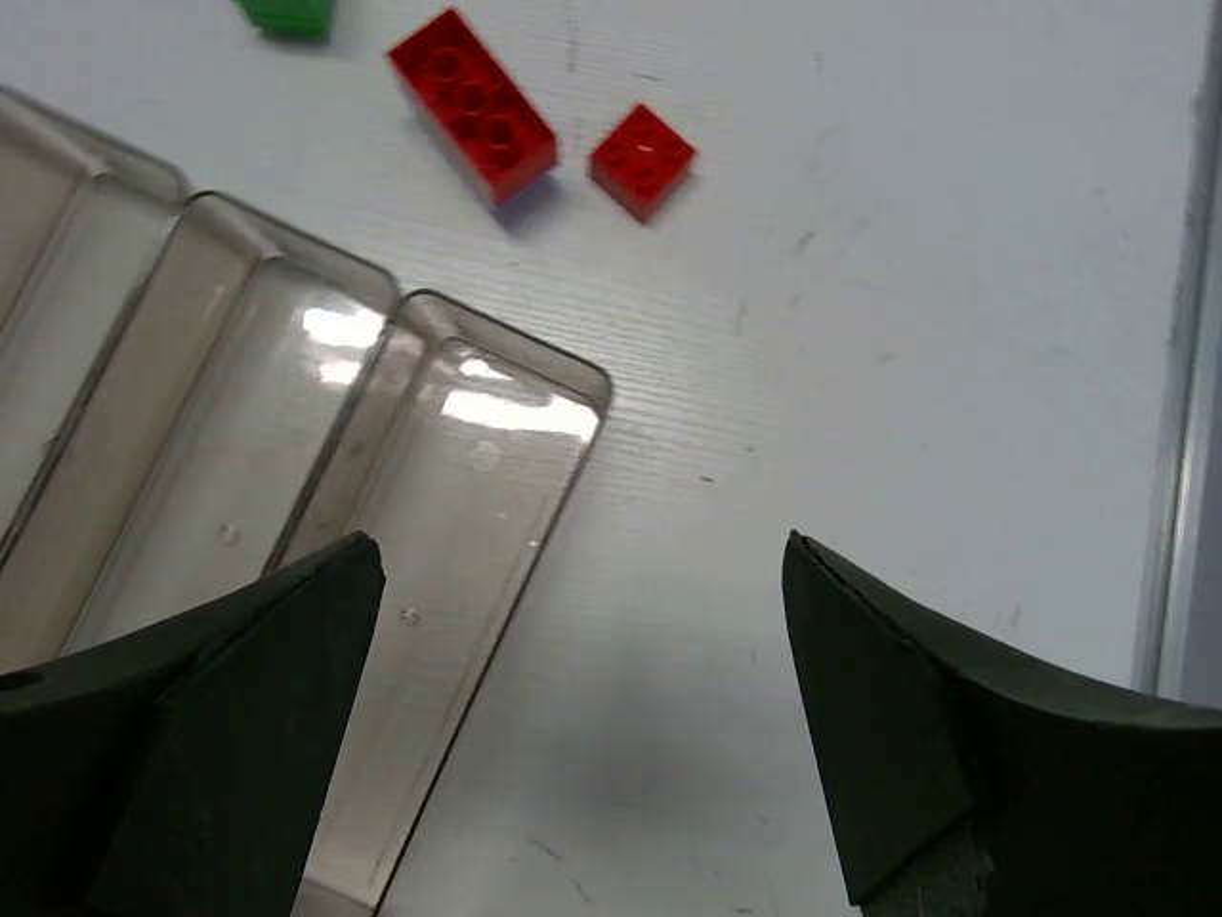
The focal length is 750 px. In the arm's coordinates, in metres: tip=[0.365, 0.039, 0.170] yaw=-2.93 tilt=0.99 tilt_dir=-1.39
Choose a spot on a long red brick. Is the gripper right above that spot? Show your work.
Long red brick: at (474, 106)
Going straight down, the gripper lands at: (582, 549)
Offset right in the image ≈ -0.042 m
Offset up in the image ≈ 0.166 m
Image right, in the arm's axes = (cos(yaw), sin(yaw)) = (cos(-2.93), sin(-2.93)) = (-0.978, -0.210)
Image up, in the arm's axes = (-sin(yaw), cos(yaw)) = (0.210, -0.978)
Move = offset right × image right + offset up × image up = -0.042 × (-0.978, -0.210) + 0.166 × (0.210, -0.978) = (0.076, -0.154) m
Goal = tip + move = (0.365, 0.039) + (0.076, -0.154) = (0.441, -0.115) m
Distance to move = √(0.076² + (-0.154)²) = 0.172 m
Lined up (within 0.02 m)? 0.172 ≥ 0.02, so no
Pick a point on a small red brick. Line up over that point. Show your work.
Small red brick: at (644, 157)
Going straight down, the gripper lands at: (582, 549)
Offset right in the image ≈ 0.023 m
Offset up in the image ≈ 0.155 m
Image right, in the arm's axes = (cos(yaw), sin(yaw)) = (cos(-2.93), sin(-2.93)) = (-0.978, -0.210)
Image up, in the arm's axes = (-sin(yaw), cos(yaw)) = (0.210, -0.978)
Move = offset right × image right + offset up × image up = 0.023 × (-0.978, -0.210) + 0.155 × (0.210, -0.978) = (0.010, -0.156) m
Goal = tip + move = (0.365, 0.039) + (0.010, -0.156) = (0.375, -0.117) m
Distance to move = √(0.010² + (-0.156)²) = 0.156 m
Lined up already (within 0.02 m)? 0.156 ≥ 0.02, so no
